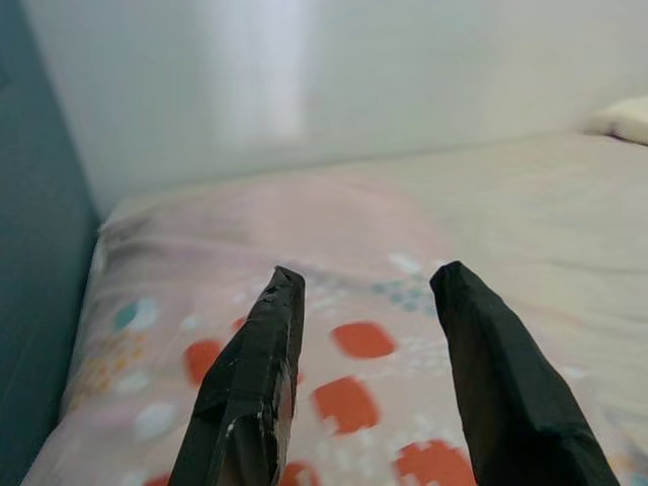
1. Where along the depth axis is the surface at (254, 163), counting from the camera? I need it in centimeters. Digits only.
86.2
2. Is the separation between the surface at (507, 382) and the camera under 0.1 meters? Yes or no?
yes
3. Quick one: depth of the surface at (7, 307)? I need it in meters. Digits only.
0.343
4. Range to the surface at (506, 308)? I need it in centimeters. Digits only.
8.1
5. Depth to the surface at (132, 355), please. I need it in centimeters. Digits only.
25.0
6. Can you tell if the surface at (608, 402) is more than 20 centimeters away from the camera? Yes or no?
yes
